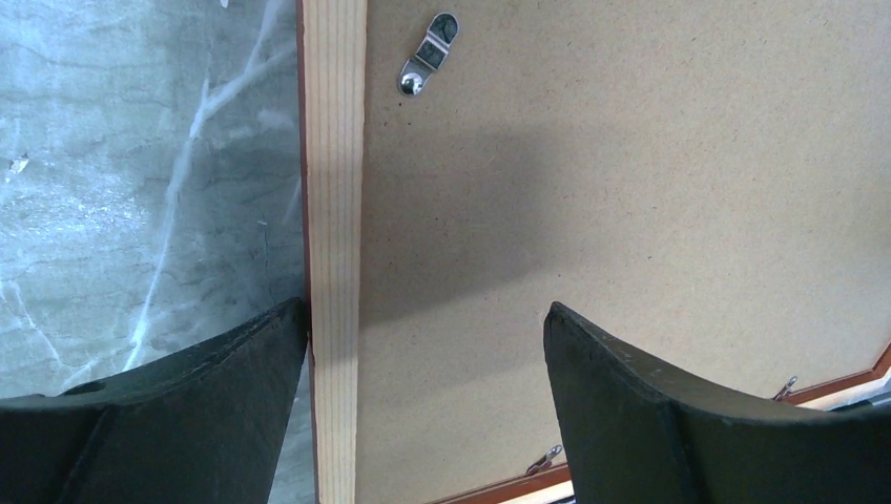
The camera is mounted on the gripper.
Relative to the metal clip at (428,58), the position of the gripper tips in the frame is lower.
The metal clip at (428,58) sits 8 cm from the gripper's fingertips.
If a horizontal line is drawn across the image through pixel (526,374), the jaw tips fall above it.
